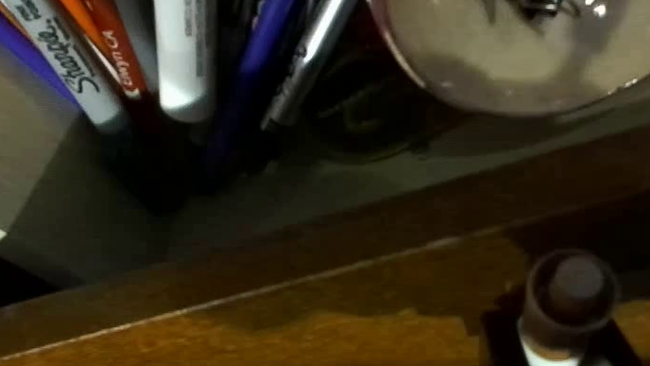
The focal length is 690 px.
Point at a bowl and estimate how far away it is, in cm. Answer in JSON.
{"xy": [508, 65], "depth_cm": 19.6}
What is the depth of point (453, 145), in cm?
25.5
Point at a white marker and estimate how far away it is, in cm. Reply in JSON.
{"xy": [197, 98], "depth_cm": 22.0}
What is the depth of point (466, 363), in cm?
19.9
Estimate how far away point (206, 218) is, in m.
0.28
